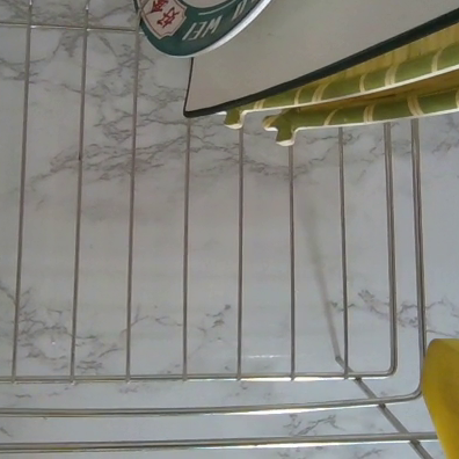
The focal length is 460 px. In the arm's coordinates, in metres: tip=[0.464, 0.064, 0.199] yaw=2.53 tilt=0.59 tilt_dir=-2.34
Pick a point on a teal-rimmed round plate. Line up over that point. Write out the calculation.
Teal-rimmed round plate: at (208, 13)
Spot straight below the gripper: (168, 291)
Error right in the picture ~ 0.014 m
Error up in the picture ~ 0.135 m
Picture right, in the arm's axes = (cos(yaw), sin(yaw)) = (cos(2.53), sin(2.53)) = (-0.819, 0.574)
Picture up, in the arm's axes = (-sin(yaw), cos(yaw)) = (-0.574, -0.819)
Move = error right * picture right + error up * picture up = 0.014 * (-0.819, 0.574) + 0.135 * (-0.574, -0.819) = (-0.089, -0.103) m
Goal = tip + move = (0.464, 0.064) + (-0.089, -0.103) = (0.375, -0.039) m
Length of the move = sqrt((-0.089)**2 + (-0.103)**2) = 0.136 m
Lined up to begin with (within 0.02 m)? 0.136 >= 0.02, so no
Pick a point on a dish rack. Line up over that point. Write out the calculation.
Dish rack: at (186, 252)
Spot straight below the gripper: (168, 291)
Error right in the picture ~ 0.011 m
Error up in the picture ~ 0.023 m
Picture right, in the arm's axes = (cos(yaw), sin(yaw)) = (cos(2.53), sin(2.53)) = (-0.819, 0.574)
Picture up, in the arm's axes = (-sin(yaw), cos(yaw)) = (-0.574, -0.819)
Move = error right * picture right + error up * picture up = 0.011 * (-0.819, 0.574) + 0.023 * (-0.574, -0.819) = (-0.022, -0.013) m
Goal = tip + move = (0.464, 0.064) + (-0.022, -0.013) = (0.442, 0.051) m
Length of the move = sqrt((-0.022)**2 + (-0.013)**2) = 0.026 m
Lined up to begin with (within 0.02 m)? 0.026 >= 0.02, so no
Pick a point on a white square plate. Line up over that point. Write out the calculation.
White square plate: at (381, 7)
Spot straight below the gripper: (168, 291)
Error right in the picture ~ 0.067 m
Error up in the picture ~ 0.105 m
Picture right, in the arm's axes = (cos(yaw), sin(yaw)) = (cos(2.53), sin(2.53)) = (-0.819, 0.574)
Picture up, in the arm's axes = (-sin(yaw), cos(yaw)) = (-0.574, -0.819)
Move = error right * picture right + error up * picture up = 0.067 * (-0.819, 0.574) + 0.105 * (-0.574, -0.819) = (-0.115, -0.048) m
Goal = tip + move = (0.464, 0.064) + (-0.115, -0.048) = (0.349, 0.016) m
Length of the move = sqrt((-0.115)**2 + (-0.048)**2) = 0.125 m
Lined up to begin with (within 0.02 m)? 0.125 >= 0.02, so no
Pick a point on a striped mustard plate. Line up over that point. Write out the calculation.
Striped mustard plate: at (456, 81)
Spot straight below the gripper: (168, 291)
Error right in the picture ~ 0.113 m
Error up in the picture ~ 0.091 m
Picture right, in the arm's axes = (cos(yaw), sin(yaw)) = (cos(2.53), sin(2.53)) = (-0.819, 0.574)
Picture up, in the arm's axes = (-sin(yaw), cos(yaw)) = (-0.574, -0.819)
Move = error right * picture right + error up * picture up = 0.113 * (-0.819, 0.574) + 0.091 * (-0.574, -0.819) = (-0.145, -0.010) m
Goal = tip + move = (0.464, 0.064) + (-0.145, -0.010) = (0.319, 0.054) m
Length of the move = sqrt((-0.145)**2 + (-0.010)**2) = 0.145 m
Lined up to begin with (within 0.02 m)? 0.145 >= 0.02, so no
